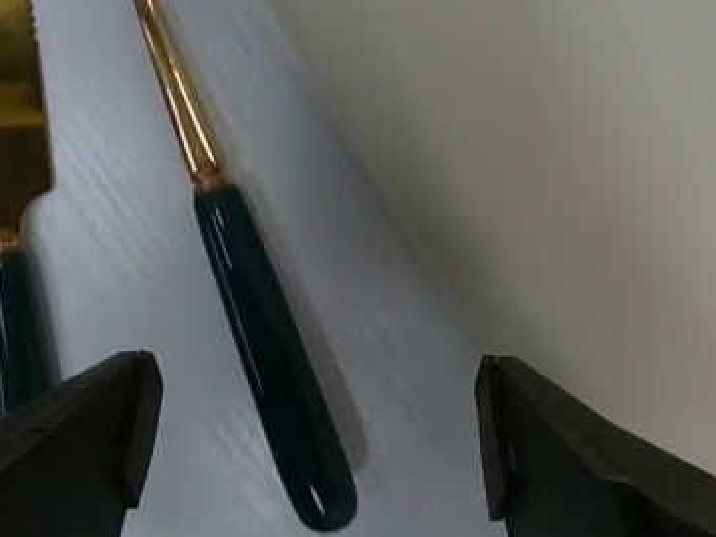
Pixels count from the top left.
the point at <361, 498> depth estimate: 7.5 inches
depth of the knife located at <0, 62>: 6.5 inches
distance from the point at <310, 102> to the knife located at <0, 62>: 2.6 inches
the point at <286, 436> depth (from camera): 6.9 inches
